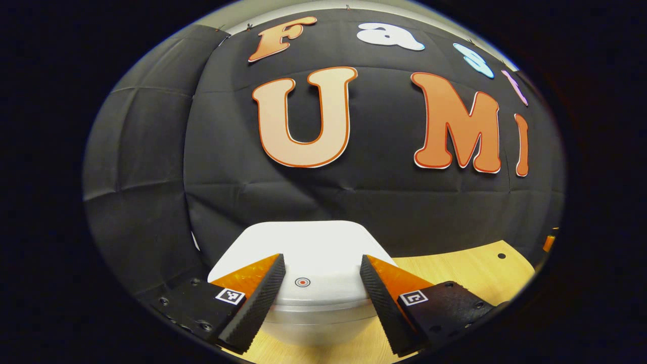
pixel (414,76) depth from viewpoint: 30.2cm
depth at pixel (376,182): 43.3cm
sensor-to-pixel (247,139) distance: 49.4cm
